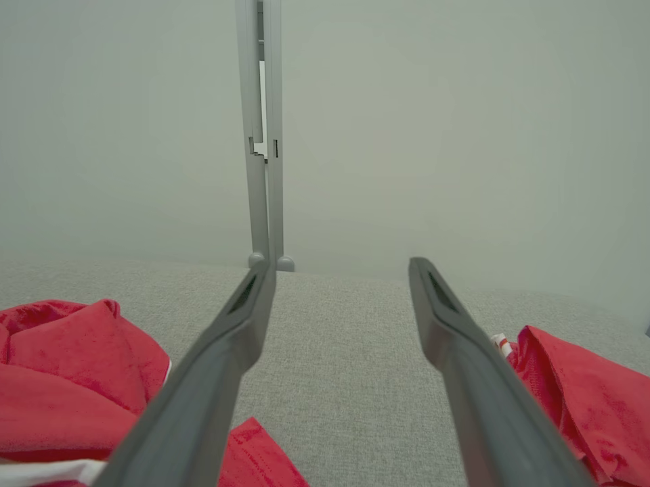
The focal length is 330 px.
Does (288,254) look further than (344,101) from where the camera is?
Yes

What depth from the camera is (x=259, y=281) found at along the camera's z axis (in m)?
0.099

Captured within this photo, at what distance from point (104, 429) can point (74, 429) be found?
1.5 cm

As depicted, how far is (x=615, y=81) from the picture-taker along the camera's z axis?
0.578 m

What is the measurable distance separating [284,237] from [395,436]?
575 millimetres

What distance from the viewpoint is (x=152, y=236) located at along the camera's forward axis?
808mm

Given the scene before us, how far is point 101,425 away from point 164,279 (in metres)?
0.262

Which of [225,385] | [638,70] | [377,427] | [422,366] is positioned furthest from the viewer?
[638,70]

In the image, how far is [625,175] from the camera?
645 mm

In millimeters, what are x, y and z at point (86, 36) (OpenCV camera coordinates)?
(-468, -407, 636)

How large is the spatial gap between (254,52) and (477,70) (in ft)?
1.373

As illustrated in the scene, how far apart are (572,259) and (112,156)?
41.23 inches

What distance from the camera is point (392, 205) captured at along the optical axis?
71.5 centimetres

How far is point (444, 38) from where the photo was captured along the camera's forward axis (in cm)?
58.1

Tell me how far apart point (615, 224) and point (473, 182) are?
32.6 centimetres

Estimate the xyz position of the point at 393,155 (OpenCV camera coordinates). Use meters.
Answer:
(0.140, -0.179, 0.671)

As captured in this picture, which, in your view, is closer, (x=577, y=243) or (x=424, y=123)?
(x=424, y=123)

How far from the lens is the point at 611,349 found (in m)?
0.336

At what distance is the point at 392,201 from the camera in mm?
711

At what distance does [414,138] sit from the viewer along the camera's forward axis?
25.77 inches

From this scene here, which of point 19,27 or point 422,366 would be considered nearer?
point 422,366

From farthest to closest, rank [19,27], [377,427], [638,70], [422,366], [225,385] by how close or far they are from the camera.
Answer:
[19,27]
[638,70]
[422,366]
[377,427]
[225,385]

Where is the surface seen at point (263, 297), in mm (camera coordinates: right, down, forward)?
(-18, 16, 97)
